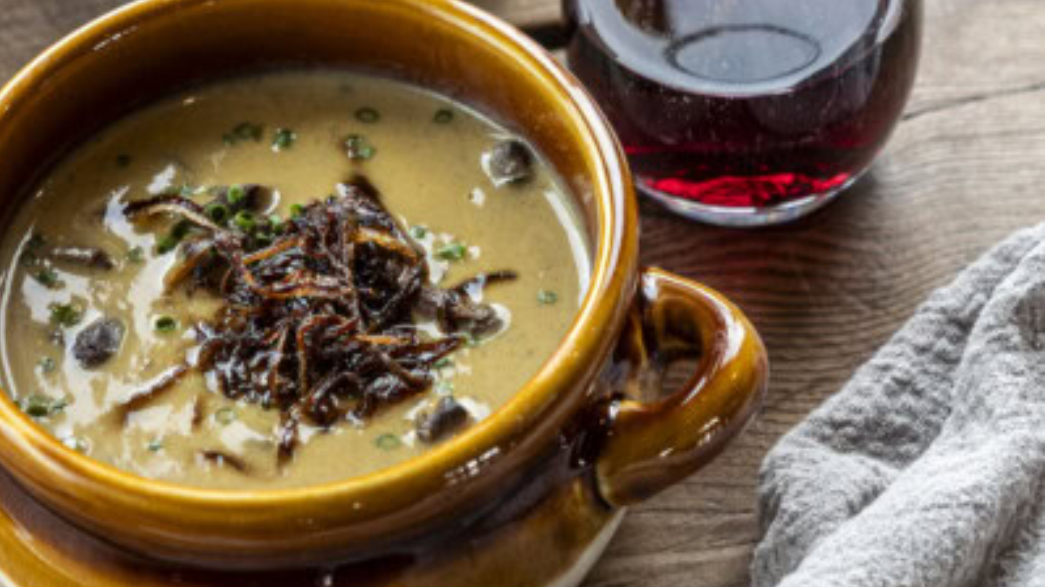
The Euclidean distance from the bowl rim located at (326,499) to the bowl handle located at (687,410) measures 7 centimeters.
